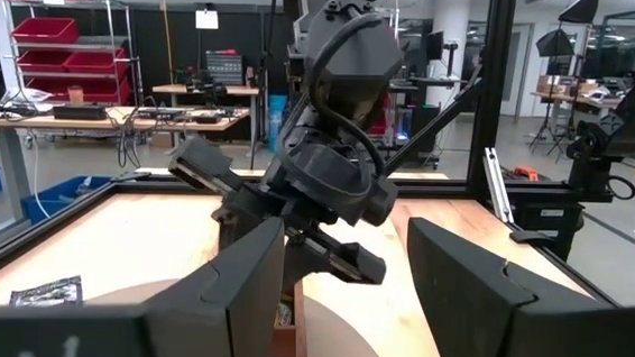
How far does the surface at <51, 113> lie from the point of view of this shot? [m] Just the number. 2.03
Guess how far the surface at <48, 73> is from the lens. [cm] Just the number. 368
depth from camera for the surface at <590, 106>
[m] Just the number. 4.24
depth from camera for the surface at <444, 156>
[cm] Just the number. 379
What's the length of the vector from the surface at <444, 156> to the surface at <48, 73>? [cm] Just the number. 419
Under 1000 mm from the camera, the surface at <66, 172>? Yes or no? no
